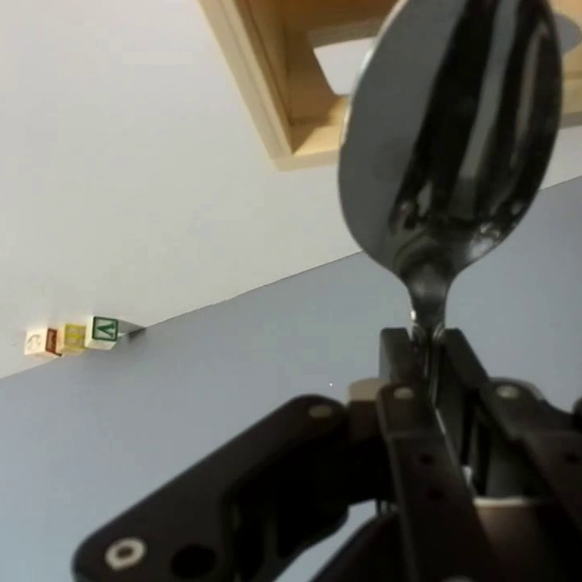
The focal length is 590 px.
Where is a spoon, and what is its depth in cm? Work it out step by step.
Location: (454, 110)
Edges: (340, 149), (527, 211)
Size in pixels = sqrt((527 - 340)^2 + (211 - 149)^2) = 197 px
True size ≈ 5.0 cm
Distance = focal length * true size / size in pixels = 590 * 5.0 / 197 = 15.0 cm
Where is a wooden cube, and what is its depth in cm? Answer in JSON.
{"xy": [41, 338], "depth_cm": 71.0}
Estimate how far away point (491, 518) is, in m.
0.092
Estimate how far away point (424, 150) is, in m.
0.143
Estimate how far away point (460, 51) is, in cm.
13.0
